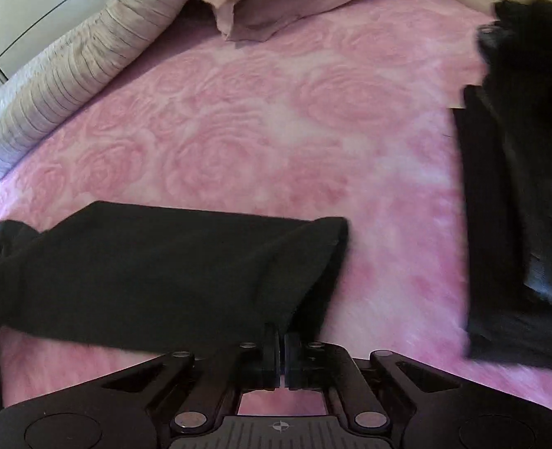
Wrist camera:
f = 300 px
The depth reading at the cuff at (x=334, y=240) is one hundred sixty-four millimetres.
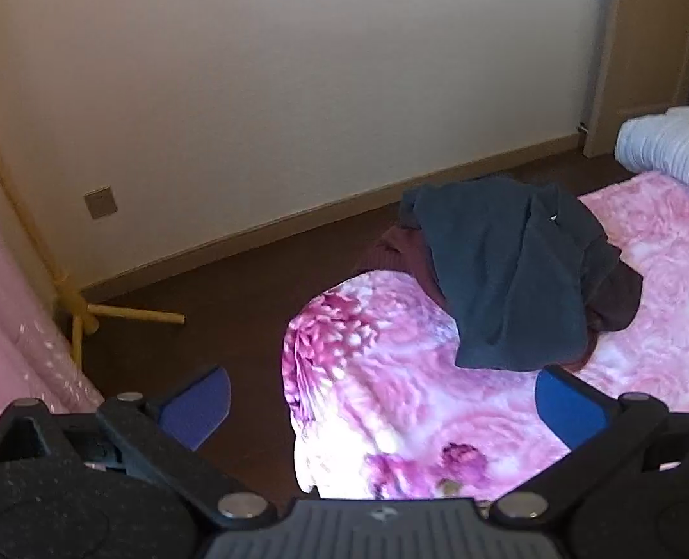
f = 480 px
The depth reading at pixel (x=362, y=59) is one thousand four hundred eight millimetres.
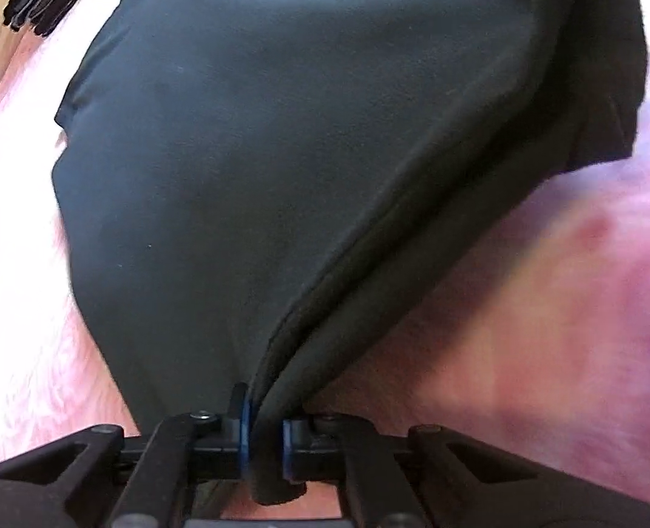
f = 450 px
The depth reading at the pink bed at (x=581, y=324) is one hundred forty-one millimetres.
